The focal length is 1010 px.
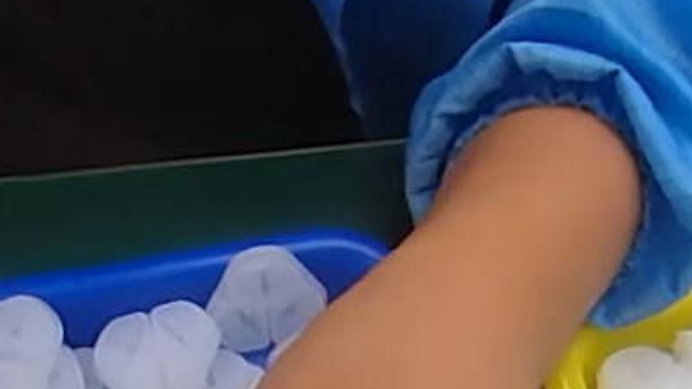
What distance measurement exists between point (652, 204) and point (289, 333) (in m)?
0.119

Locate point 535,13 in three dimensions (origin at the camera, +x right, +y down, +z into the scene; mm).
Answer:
(57, -54, 303)

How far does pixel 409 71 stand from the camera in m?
0.385

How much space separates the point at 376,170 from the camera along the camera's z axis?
1.341ft

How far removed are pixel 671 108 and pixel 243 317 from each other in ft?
0.469

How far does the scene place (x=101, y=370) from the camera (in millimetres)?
304

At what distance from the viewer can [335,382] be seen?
218mm

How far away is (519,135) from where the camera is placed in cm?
28.0

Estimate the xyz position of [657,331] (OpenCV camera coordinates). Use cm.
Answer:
(10.0, 4.4, 32.7)

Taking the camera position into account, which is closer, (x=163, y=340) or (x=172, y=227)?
(x=163, y=340)

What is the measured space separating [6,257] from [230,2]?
0.132 meters

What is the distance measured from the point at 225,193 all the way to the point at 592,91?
0.173 meters

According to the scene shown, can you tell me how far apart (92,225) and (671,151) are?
229 mm

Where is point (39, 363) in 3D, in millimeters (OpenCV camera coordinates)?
(-88, 49, 292)

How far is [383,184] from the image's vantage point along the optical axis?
40.8 centimetres

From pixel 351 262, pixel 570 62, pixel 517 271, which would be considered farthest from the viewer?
pixel 351 262

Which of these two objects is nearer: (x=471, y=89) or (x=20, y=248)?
(x=471, y=89)

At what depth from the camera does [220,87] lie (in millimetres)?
396

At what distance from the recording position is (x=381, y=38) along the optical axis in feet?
1.175

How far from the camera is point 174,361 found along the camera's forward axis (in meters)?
0.303

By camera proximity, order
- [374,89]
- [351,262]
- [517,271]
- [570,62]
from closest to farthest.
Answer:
[517,271], [570,62], [351,262], [374,89]

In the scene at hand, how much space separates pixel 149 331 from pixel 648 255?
152mm

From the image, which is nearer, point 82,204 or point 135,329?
point 135,329
